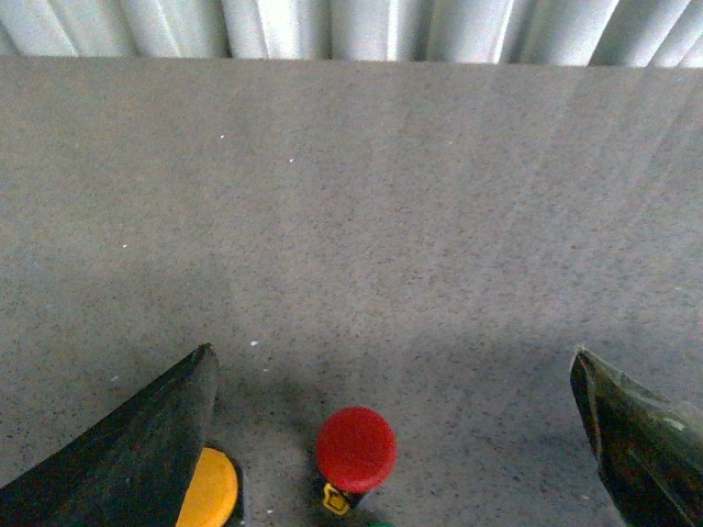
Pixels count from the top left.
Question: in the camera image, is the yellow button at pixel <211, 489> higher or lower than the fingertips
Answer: lower

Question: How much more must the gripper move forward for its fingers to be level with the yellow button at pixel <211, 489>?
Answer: approximately 40 mm

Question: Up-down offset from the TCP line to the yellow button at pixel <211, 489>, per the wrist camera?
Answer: down: 109 mm

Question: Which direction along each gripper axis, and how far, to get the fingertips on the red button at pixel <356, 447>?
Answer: left: 6 mm / down: 99 mm / forward: 54 mm

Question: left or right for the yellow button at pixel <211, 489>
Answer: left

